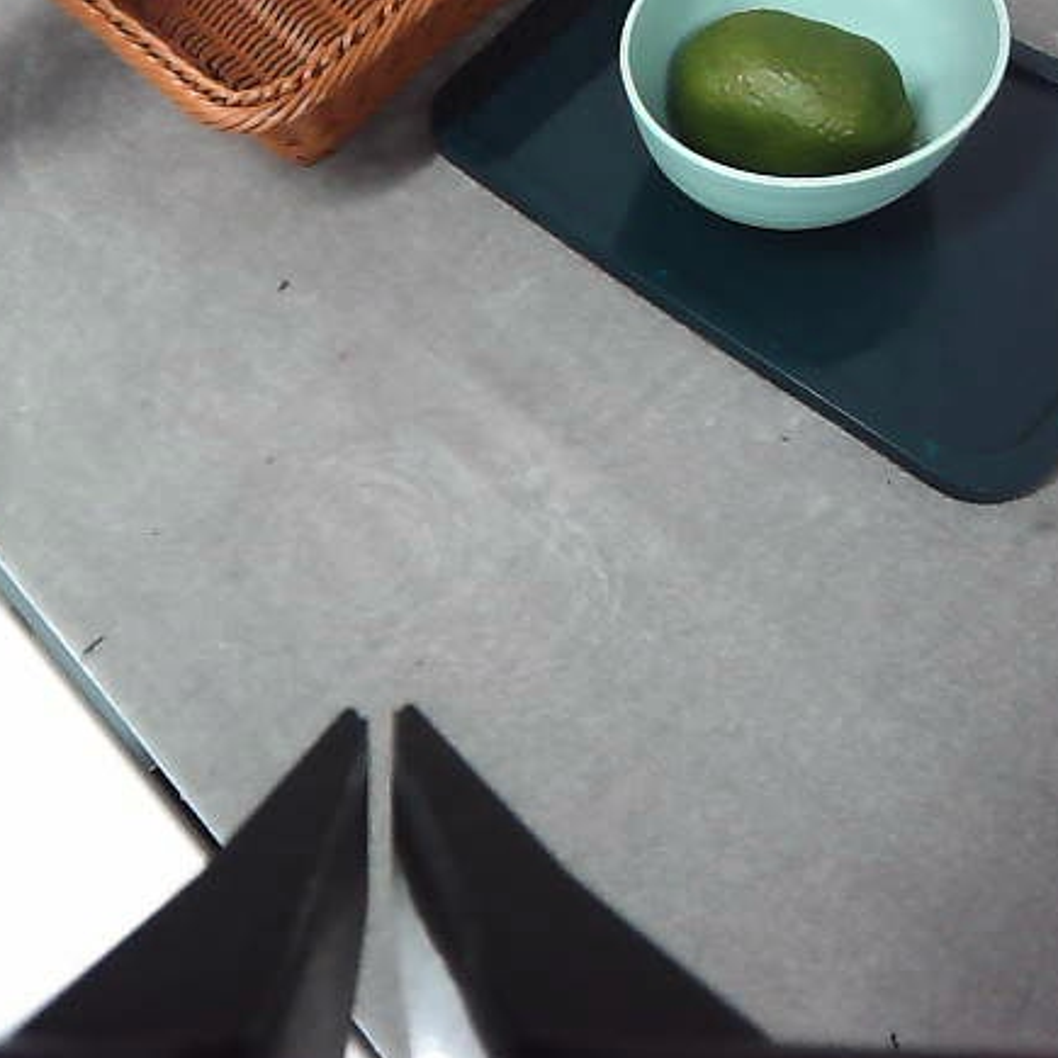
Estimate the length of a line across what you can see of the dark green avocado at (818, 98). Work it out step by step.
Physical size ~ 8.1 cm
Opposite edges: (666, 79), (913, 110)
Size in the image = sqrt((913 - 666)**2 + (110 - 79)**2) = 249 px
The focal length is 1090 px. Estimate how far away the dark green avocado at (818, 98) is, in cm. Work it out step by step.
Distance = focal length * physical size / size in the image = 1090 * 8.1 / 249 = 35.5 cm
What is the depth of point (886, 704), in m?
0.33
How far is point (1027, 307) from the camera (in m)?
0.36
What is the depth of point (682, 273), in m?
0.40
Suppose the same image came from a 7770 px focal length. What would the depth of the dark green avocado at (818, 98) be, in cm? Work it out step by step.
Distance = focal length * physical size / size in the image = 7770 * 8.1 / 249 = 252.8 cm
